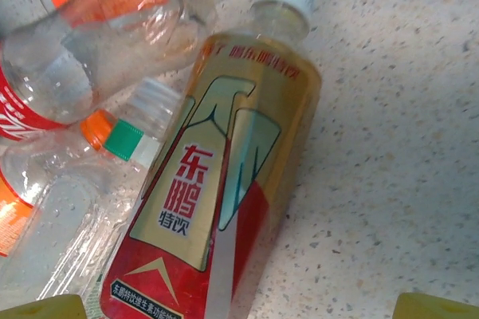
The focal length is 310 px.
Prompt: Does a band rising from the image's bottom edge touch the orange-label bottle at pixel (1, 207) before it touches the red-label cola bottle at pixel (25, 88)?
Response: yes

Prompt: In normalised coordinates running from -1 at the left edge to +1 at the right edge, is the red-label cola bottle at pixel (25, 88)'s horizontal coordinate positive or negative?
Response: negative

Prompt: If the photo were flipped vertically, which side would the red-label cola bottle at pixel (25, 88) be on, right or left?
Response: left

